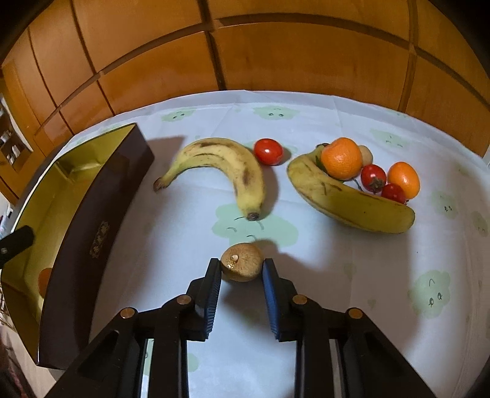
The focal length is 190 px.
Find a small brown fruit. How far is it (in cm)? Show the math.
Location: (242, 265)
Edges: (222, 266), (264, 258)
Size in the image = √((264 − 222)² + (266 − 258)²) = 43 px
Actual size ≈ 2.7 cm
Distance = focal length × actual size ÷ size in the image = 190 × 2.7 ÷ 43 = 11.9 cm
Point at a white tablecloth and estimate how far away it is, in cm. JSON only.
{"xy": [383, 275], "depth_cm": 11.0}
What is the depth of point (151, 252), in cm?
14.7
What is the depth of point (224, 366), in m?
0.093
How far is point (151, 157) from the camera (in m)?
0.212
